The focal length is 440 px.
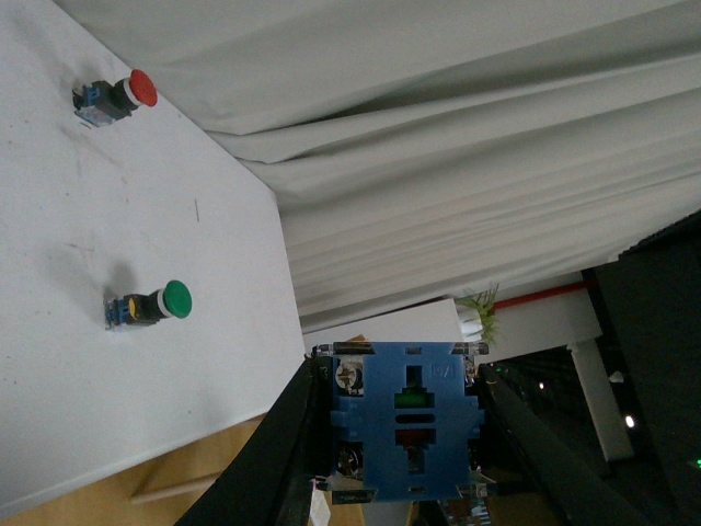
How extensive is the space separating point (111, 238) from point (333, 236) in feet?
2.395

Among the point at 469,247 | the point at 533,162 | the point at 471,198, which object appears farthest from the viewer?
the point at 469,247

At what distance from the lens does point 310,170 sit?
886 millimetres

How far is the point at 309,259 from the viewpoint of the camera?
1.280 metres

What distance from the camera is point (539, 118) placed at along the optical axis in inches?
31.17

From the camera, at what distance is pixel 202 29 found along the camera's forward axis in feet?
1.646

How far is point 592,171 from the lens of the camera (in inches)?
44.39

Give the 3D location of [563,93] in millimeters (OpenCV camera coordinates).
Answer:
(369, -306, 754)

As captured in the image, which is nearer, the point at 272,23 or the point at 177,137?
the point at 272,23

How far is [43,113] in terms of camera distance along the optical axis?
0.408 metres

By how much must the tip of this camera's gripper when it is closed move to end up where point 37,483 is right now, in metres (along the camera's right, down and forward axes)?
(-0.239, 0.136, 0.216)

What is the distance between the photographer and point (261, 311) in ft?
2.647

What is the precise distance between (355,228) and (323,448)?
3.478 ft

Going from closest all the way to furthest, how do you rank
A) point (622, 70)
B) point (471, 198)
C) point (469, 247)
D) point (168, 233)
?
point (168, 233), point (622, 70), point (471, 198), point (469, 247)

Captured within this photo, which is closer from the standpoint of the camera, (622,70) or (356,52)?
(356,52)

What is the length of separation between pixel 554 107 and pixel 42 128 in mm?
767

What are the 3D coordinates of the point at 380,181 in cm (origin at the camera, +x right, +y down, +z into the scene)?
(6.7, -20.3, 100.8)

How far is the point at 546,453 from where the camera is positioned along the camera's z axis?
0.231 feet

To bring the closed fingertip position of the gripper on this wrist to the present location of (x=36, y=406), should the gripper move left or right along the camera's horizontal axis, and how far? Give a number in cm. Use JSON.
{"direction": "left", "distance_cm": 25.0}

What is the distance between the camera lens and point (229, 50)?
1.801 ft

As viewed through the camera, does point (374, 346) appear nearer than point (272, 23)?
Yes

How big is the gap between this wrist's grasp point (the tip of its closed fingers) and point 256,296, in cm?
72.9

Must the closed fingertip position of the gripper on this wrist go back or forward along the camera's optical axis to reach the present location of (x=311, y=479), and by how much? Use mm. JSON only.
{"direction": "back", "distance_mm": 18}

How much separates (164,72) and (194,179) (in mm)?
154

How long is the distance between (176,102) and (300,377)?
668mm

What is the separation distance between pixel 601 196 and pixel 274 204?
100.9 centimetres

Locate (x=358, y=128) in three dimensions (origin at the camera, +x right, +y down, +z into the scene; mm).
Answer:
(12, -241, 748)
